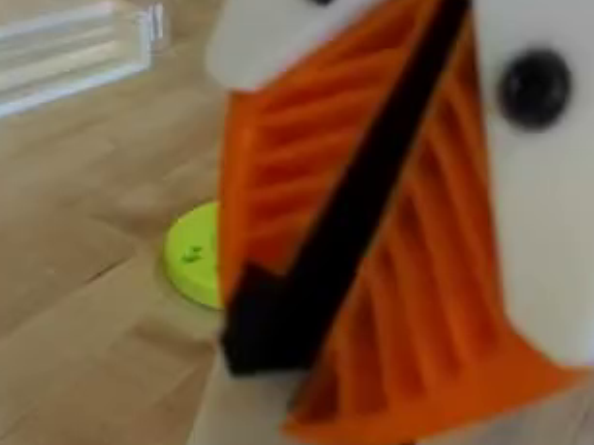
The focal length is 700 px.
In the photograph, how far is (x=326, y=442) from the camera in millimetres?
83

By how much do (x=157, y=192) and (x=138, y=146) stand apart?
0.065 metres

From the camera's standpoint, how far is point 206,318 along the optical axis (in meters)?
0.410

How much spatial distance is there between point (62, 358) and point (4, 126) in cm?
25.1

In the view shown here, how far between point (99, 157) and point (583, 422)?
378 mm

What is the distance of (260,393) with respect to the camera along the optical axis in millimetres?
92

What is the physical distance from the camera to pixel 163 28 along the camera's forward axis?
0.694 metres

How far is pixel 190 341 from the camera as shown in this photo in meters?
0.395

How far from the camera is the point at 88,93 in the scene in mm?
619

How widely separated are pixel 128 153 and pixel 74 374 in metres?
0.216

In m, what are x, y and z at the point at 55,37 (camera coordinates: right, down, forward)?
(-0.194, -0.151, 0.618)

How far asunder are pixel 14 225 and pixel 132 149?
0.111 metres

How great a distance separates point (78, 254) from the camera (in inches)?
17.73

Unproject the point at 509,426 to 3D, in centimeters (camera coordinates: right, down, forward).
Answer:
(11.2, 10.8, 35.6)

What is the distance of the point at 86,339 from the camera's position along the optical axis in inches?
15.45

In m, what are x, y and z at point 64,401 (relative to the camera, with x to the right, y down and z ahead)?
(-0.110, 0.087, 0.360)

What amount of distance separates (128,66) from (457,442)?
0.456 metres

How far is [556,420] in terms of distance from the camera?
36.1 cm
